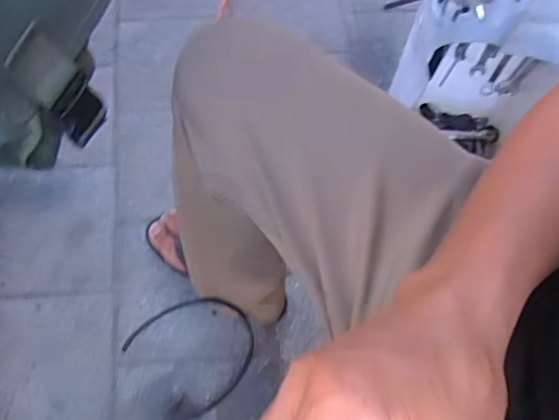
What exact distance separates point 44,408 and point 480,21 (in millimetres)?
840

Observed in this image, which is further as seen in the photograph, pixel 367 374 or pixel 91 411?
pixel 91 411

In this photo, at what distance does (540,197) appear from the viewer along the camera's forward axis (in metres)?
0.306

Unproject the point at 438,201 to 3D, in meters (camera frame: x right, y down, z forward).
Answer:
(0.125, -0.006, 0.428)

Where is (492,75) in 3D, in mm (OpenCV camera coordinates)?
(376, -237, 985)

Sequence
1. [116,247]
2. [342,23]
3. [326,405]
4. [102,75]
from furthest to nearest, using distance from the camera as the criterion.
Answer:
[342,23] → [102,75] → [116,247] → [326,405]

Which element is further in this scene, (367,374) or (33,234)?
(33,234)

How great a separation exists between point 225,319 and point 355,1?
88.3 centimetres

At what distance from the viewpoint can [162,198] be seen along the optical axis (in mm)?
930

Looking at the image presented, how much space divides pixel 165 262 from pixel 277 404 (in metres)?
0.649

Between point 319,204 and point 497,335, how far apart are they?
0.211 m

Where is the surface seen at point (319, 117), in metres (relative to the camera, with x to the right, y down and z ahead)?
(0.031, -0.074, 0.438)

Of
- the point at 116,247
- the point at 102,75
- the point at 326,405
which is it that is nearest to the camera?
the point at 326,405

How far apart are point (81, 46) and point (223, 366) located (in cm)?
52.9

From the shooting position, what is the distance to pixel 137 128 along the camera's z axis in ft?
3.321

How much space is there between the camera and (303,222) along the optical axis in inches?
17.39

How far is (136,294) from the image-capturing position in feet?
2.728

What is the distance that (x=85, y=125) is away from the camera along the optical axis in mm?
430

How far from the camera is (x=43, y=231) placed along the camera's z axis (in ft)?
2.915

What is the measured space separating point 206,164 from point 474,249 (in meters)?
0.274

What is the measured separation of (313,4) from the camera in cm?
127.8
